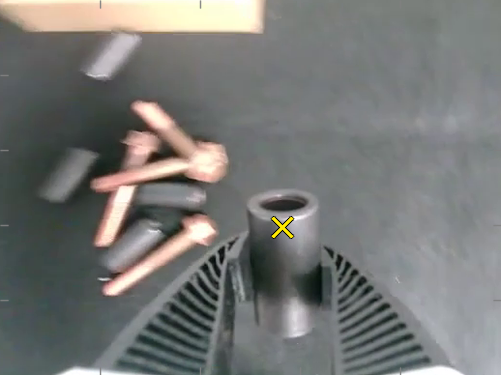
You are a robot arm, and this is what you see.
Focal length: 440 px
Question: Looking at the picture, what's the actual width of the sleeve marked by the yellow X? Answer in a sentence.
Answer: The sleeve marked by the yellow X has a width of 2.0 cm.

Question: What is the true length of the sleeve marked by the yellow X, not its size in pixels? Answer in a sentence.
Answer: The object referred to as the sleeve marked by the yellow X is roughly 4.5 cm long.

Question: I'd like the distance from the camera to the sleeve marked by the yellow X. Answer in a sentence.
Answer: The range from the camera to the sleeve marked by the yellow X is 11.6 cm.

